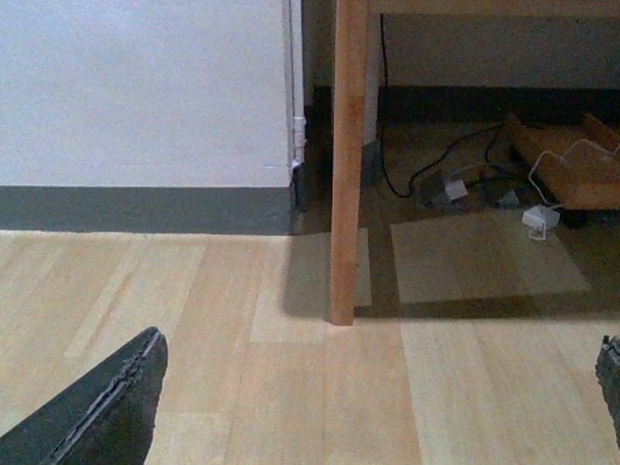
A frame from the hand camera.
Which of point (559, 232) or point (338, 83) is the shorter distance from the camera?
Point (338, 83).

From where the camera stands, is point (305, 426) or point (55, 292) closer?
Point (305, 426).

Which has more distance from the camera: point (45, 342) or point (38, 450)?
Point (45, 342).

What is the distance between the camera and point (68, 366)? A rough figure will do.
Around 83 cm.

